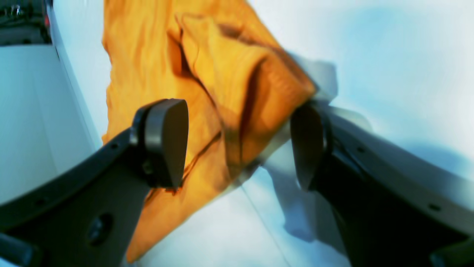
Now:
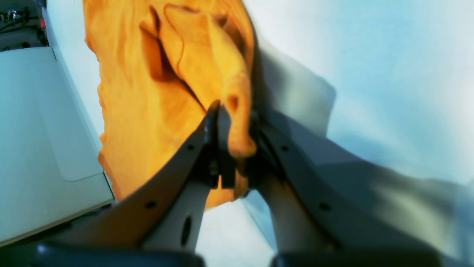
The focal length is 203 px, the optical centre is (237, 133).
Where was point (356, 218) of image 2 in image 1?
on the gripper
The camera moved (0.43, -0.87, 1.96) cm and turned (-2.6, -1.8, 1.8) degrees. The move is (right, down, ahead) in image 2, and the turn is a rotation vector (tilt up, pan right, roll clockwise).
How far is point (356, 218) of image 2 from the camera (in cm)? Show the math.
Same point in image 1: it moves with the camera, so can't triangulate
Estimated depth ≈ 5.4 cm
